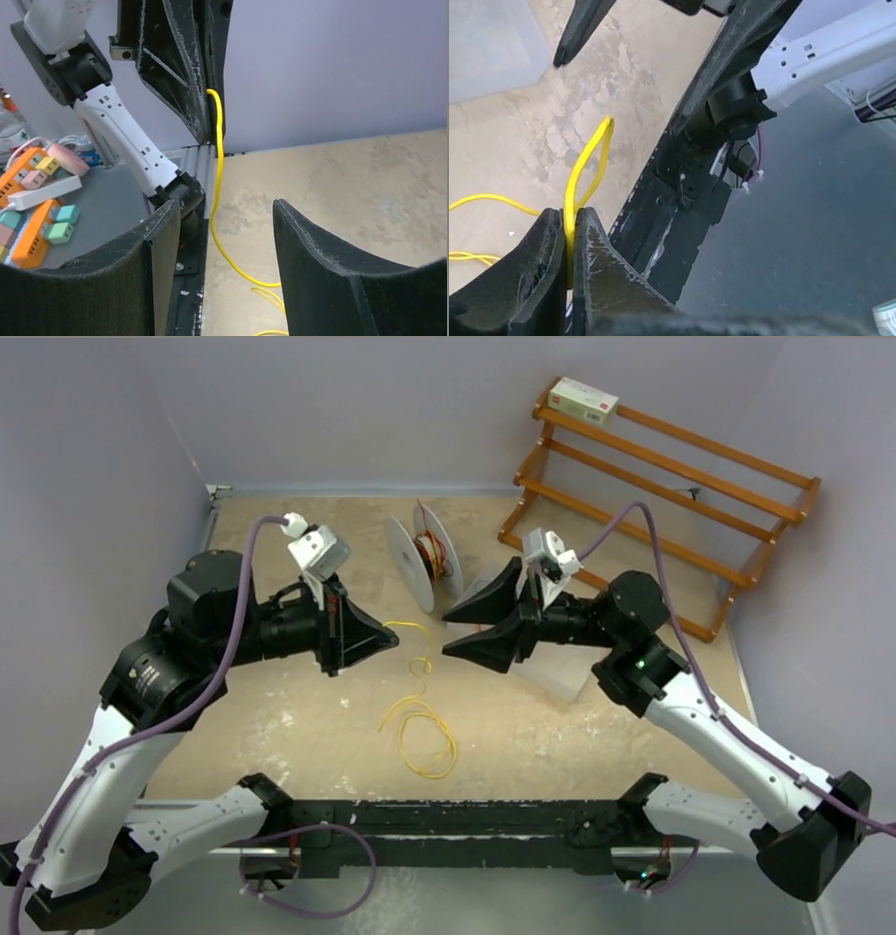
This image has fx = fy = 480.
Q1. What's the depth to the spot at (872, 276)? Answer in a sentence.
A1. As far as I can tell, the spot at (872, 276) is 76.3 cm from the camera.

Q2. How far does the camera sit from the spot at (791, 109)? Answer in a sentence.
A2. The distance from the camera to the spot at (791, 109) is 81.1 cm.

Q3. Quick one: depth of the spot at (867, 222)? Answer in a sentence.
A3. Relative to the camera, the spot at (867, 222) sits at a depth of 80.2 cm.

